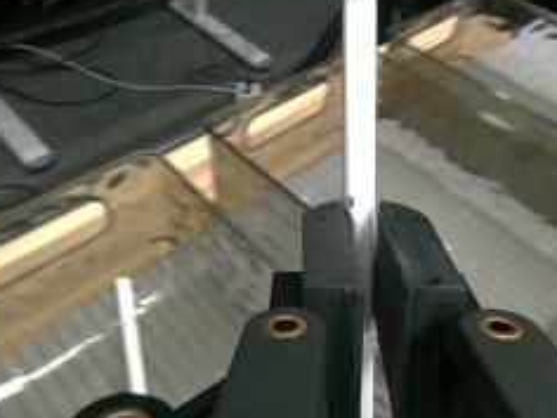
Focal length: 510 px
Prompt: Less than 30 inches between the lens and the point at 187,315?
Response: Yes.

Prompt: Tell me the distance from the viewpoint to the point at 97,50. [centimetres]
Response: 171.0 centimetres.

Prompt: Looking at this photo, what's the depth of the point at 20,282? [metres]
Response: 0.286 metres.

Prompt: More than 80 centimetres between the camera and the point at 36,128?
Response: Yes.

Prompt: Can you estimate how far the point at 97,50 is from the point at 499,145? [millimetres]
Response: 1610 millimetres.

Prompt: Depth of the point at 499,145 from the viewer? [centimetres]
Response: 35.9 centimetres.

